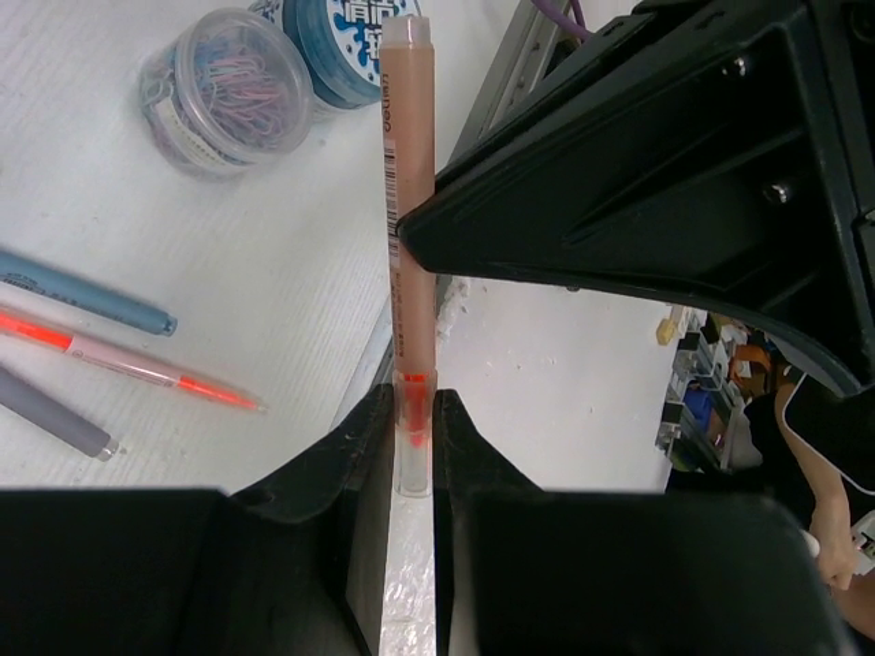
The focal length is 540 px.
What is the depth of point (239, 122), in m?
0.221
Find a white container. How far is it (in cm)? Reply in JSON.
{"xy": [226, 94], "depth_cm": 22.0}
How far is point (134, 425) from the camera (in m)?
0.242
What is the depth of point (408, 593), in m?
0.390
